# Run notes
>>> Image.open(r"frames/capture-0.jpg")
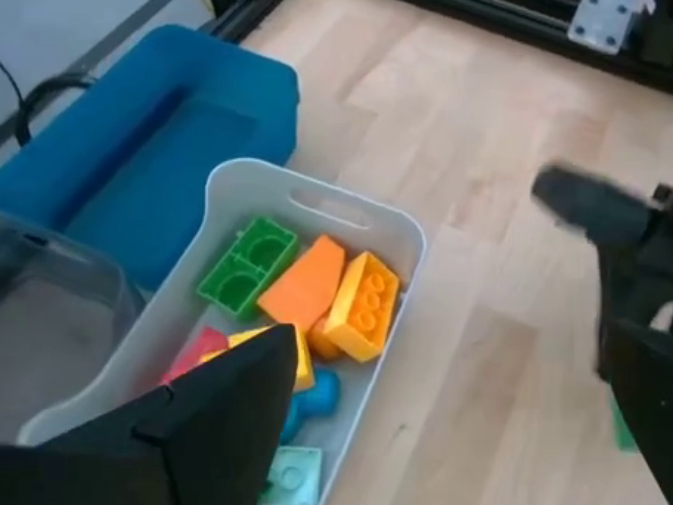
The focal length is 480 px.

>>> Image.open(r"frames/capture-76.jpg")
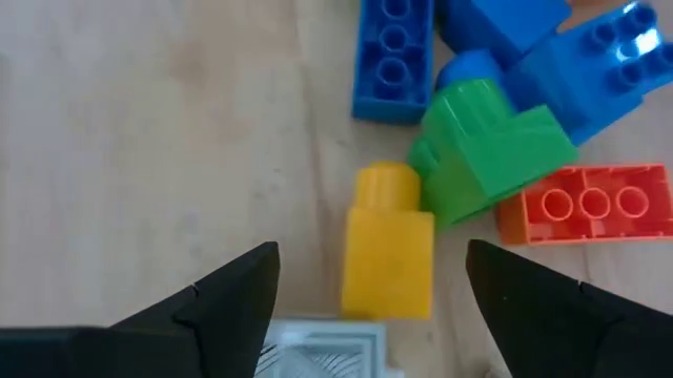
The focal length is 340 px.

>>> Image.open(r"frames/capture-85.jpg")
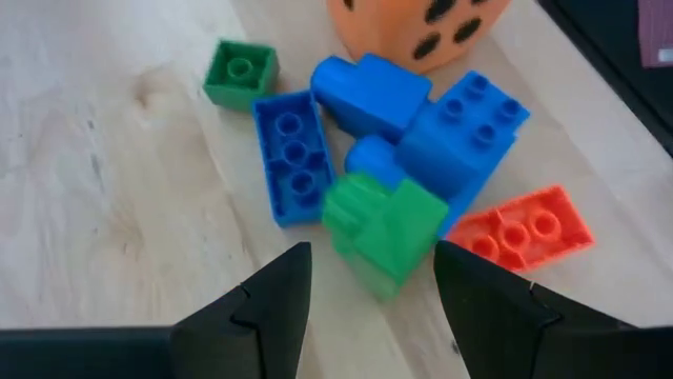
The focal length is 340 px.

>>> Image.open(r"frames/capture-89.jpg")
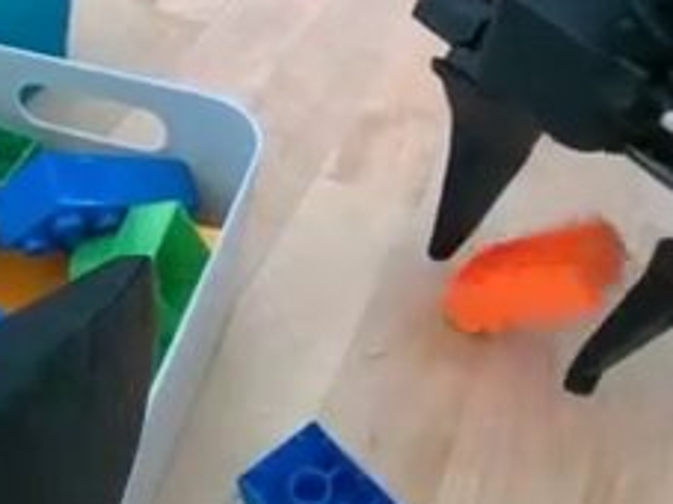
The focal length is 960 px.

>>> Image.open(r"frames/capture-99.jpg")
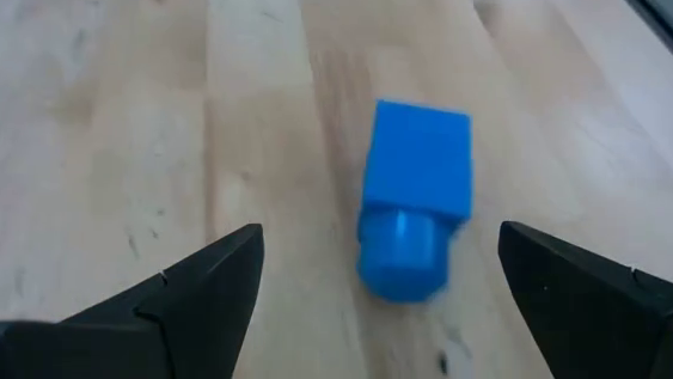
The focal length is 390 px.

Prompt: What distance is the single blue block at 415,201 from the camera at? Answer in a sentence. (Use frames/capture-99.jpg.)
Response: That's 4.4 inches.

